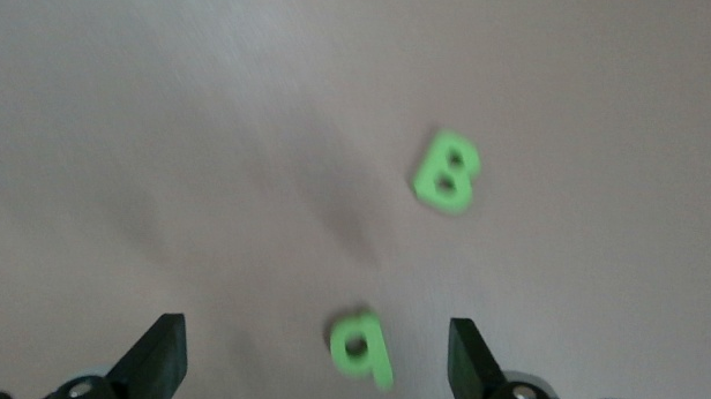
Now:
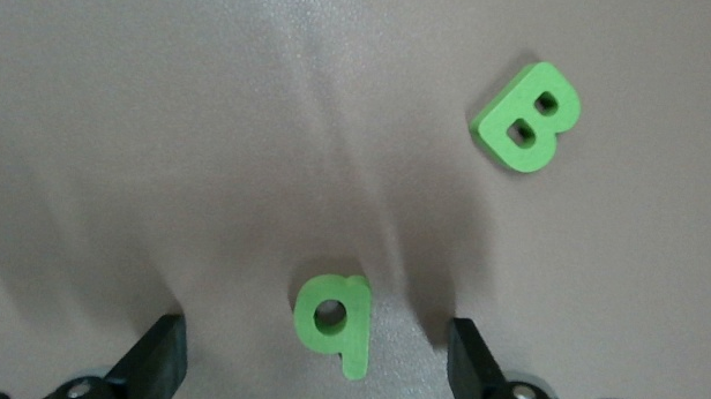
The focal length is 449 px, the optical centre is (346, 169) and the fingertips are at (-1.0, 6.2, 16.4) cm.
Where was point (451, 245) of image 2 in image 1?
[427, 277]
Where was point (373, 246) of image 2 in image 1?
[371, 287]
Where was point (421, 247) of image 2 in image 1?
[406, 280]
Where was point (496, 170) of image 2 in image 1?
[437, 215]
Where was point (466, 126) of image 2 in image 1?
[407, 185]
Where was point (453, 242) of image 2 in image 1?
[427, 275]
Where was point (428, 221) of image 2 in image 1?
[405, 263]
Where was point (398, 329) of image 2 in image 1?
[408, 344]
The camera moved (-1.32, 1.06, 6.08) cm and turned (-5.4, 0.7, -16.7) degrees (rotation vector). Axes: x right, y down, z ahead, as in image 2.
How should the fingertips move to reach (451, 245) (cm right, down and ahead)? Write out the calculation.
Same point in image 1: (427, 277)
Lens distortion: small
Without the rotation = (427, 277) rotated by (5.4, -0.7, 16.7) degrees = (392, 251)
Disparity in x = 392 - 451 = -59 px
Pixels from centre = 392 - 346 = 46 px
Depth = (focal length × move right - pixels from centre × move ahead) / disparity = (449 × (-1.32) - 46 × 6.08) / (-59) = (-592.68 - 279.68) / (-59) = -872.36 / (-59) = 14.8 cm
Right of the camera = (x - centre x) × depth / focal length = (451 - 346) × 14.8 / 449 = 3.5 cm
Down from the camera = (y - centre y) × depth / focal length = (245 - 169) × 14.8 / 449 = 2.5 cm
From the fingertips = (right, down, depth) - fingertips = (3.5, 2.5, 14.8) - (-1.0, 6.2, 16.4) = (4.5, -3.7, -1.6) cm
Would the fingertips close on that exact spot? no
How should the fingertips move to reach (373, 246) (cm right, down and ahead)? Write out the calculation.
Same point in image 1: (371, 287)
Lens distortion: small
Without the rotation = (371, 287) rotated by (5.4, -0.7, 16.7) degrees = (337, 245)
Disparity in x = 337 - 373 = -36 px
Pixels from centre = 337 - 346 = -9 px
Depth = (focal length × move right - pixels from centre × move ahead) / disparity = (449 × (-1.32) - (-9) × 6.08) / (-36) = (-592.68 - (-54.72)) / (-36) = -537.96 / (-36) = 14.9 cm
Right of the camera = (x - centre x) × depth / focal length = (373 - 346) × 14.9 / 449 = 0.9 cm
Down from the camera = (y - centre y) × depth / focal length = (246 - 169) × 14.9 / 449 = 2.6 cm
From the fingertips = (right, down, depth) - fingertips = (0.9, 2.6, 14.9) - (-1.0, 6.2, 16.4) = (1.9, -3.6, -1.5) cm
Would the fingertips close on that exact spot? no
